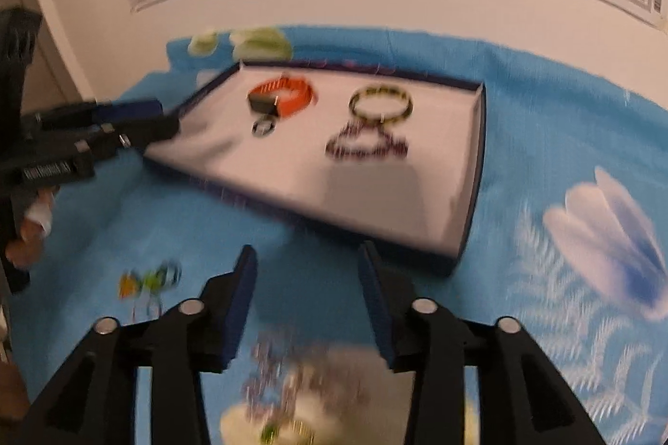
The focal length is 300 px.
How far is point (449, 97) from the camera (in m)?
0.252
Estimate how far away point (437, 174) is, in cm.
20.4
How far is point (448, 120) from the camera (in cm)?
24.2
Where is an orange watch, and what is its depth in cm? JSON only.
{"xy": [262, 99], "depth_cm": 28.1}
